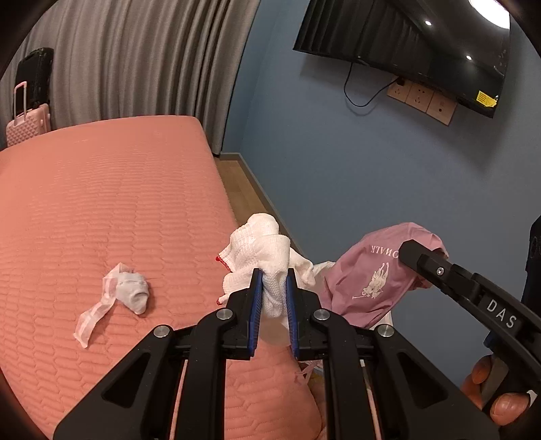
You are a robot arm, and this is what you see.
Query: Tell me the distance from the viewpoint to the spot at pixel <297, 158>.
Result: 106.3 cm
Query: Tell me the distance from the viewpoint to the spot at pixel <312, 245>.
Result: 103.5 cm
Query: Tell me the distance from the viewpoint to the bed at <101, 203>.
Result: 39.9 cm
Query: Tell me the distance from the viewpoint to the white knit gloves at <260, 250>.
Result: 12.9 cm
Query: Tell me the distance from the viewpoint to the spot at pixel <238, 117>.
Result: 155.8 cm
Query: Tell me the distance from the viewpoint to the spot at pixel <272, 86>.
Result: 119.1 cm
